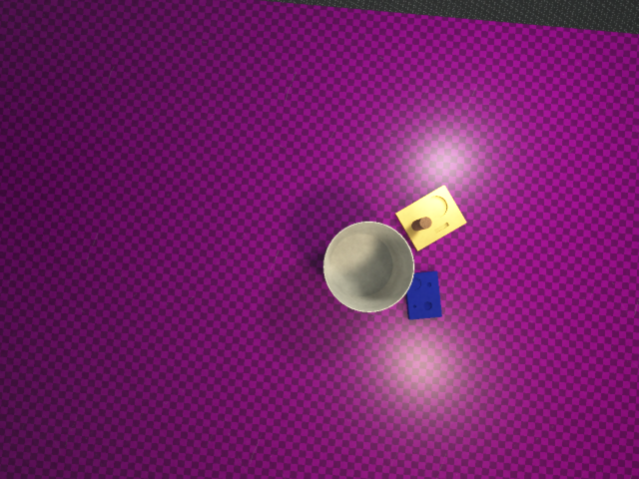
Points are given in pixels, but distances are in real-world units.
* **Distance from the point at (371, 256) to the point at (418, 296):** 0.12 metres
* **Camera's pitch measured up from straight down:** 2 deg
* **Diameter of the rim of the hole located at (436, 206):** 0.04 metres
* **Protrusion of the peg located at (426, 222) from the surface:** 0.07 metres
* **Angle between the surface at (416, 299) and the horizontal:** 1 deg
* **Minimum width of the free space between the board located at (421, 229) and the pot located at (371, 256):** 0.04 metres
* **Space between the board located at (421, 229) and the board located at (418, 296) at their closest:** 0.04 metres
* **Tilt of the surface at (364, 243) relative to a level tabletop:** 0 deg
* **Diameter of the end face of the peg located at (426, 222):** 0.02 metres
